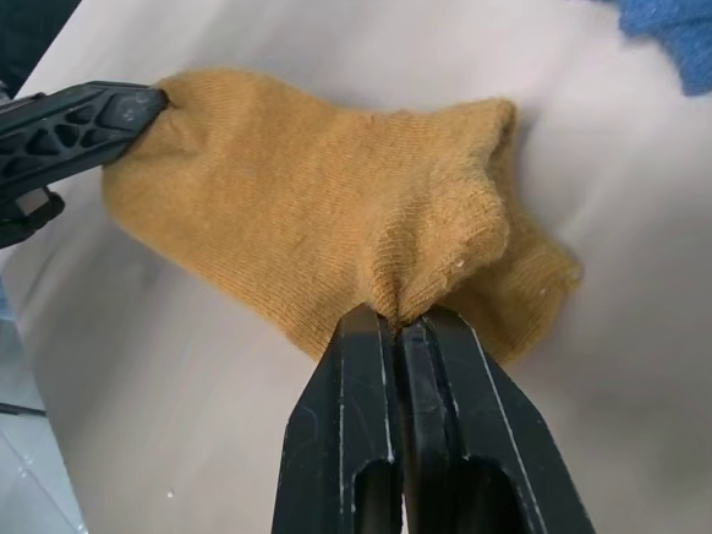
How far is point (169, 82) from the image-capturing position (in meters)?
0.178

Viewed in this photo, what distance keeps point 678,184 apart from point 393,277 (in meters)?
0.090

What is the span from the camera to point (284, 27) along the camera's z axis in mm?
259

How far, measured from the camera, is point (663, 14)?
0.128 m

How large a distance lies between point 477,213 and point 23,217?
189 millimetres

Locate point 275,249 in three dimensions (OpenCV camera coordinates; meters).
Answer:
(-0.024, -0.005, 0.143)

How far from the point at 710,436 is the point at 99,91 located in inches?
8.44

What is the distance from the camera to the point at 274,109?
16.6 cm

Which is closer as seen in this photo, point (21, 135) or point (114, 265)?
point (21, 135)

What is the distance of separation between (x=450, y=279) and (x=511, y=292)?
0.031 metres

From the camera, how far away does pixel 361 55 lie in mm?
213

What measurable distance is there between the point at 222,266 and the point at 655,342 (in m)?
0.120

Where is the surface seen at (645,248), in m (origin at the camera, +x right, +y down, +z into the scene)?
(0.075, -0.005, 0.125)

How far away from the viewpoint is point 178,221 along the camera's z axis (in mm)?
163

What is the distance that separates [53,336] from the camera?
267 millimetres

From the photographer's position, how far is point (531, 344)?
0.109 metres

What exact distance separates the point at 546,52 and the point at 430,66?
0.044 m

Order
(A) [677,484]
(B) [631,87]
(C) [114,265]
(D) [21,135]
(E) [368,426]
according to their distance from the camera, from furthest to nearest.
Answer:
(C) [114,265] > (D) [21,135] > (B) [631,87] > (A) [677,484] > (E) [368,426]

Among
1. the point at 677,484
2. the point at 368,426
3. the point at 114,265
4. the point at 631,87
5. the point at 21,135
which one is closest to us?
the point at 368,426

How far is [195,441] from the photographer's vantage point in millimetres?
180

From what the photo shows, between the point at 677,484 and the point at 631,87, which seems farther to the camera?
the point at 631,87

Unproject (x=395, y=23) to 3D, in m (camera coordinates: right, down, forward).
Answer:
(0.017, -0.105, 0.208)

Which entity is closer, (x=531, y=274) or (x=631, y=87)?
(x=531, y=274)
